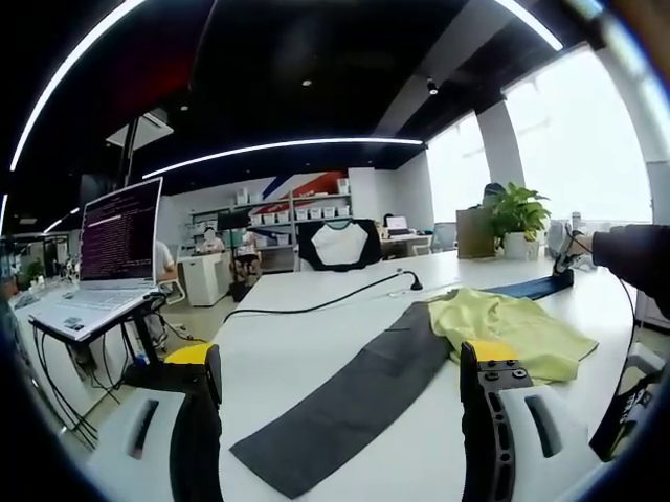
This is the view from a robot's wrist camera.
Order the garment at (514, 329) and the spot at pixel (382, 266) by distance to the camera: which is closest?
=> The garment at (514, 329).
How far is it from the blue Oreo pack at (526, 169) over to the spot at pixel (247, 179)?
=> Not visible.
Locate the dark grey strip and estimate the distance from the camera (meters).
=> (356, 397), 0.21 meters
